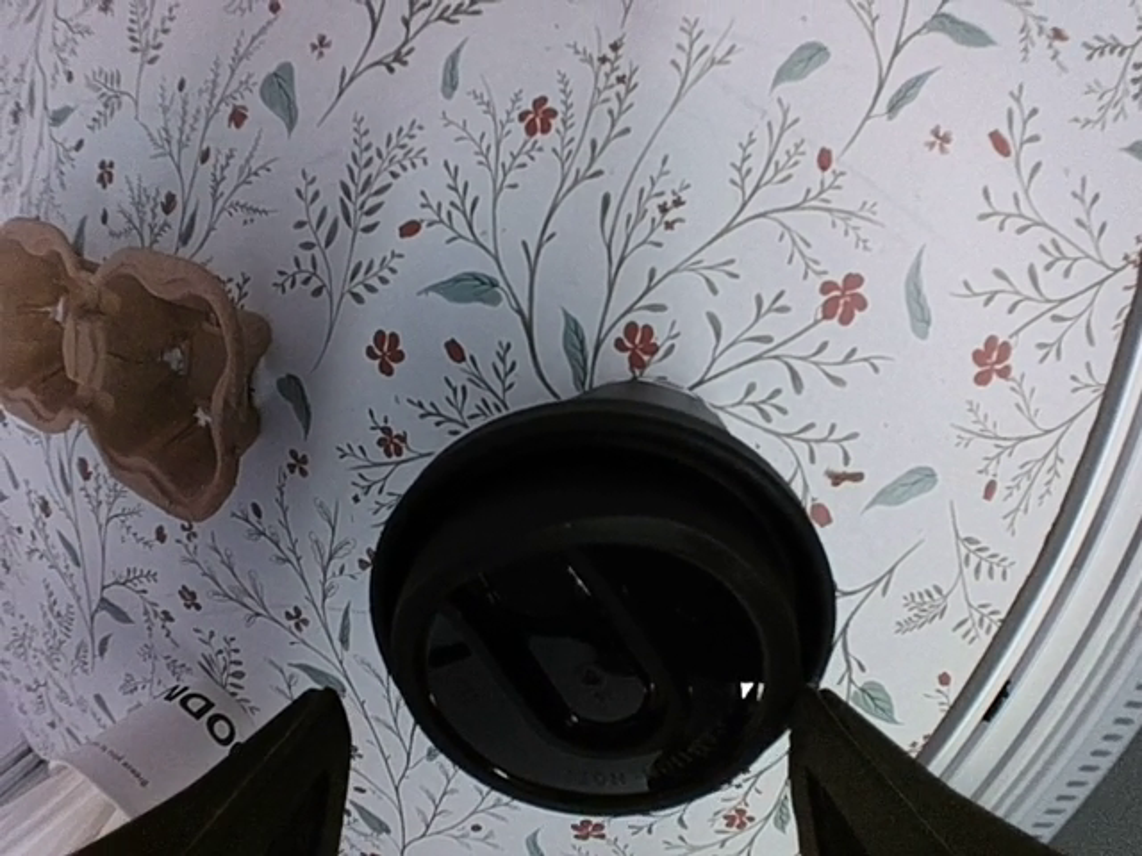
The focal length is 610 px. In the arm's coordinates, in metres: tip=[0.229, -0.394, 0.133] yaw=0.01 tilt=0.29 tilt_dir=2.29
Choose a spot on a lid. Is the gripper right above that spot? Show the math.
Lid: pixel (604, 598)
Spot straight below the gripper: (572, 711)
Gap right in the picture ≈ 0.005 m
Gap up in the picture ≈ 0.026 m
Picture right, in the arm's axes = (cos(yaw), sin(yaw)) = (cos(0.01), sin(0.01)) = (1.000, 0.010)
Picture up, in the arm's axes = (-sin(yaw), cos(yaw)) = (-0.010, 1.000)
Move = gap right × picture right + gap up × picture up = 0.005 × (1.000, 0.010) + 0.026 × (-0.010, 1.000) = (0.005, 0.026) m
New position = tip + move = (0.229, -0.394) + (0.005, 0.026) = (0.234, -0.368) m
Distance to move = √(0.005² + 0.026²) = 0.026 m
Lined up (within 0.02 m)? 0.026 ≥ 0.02, so no
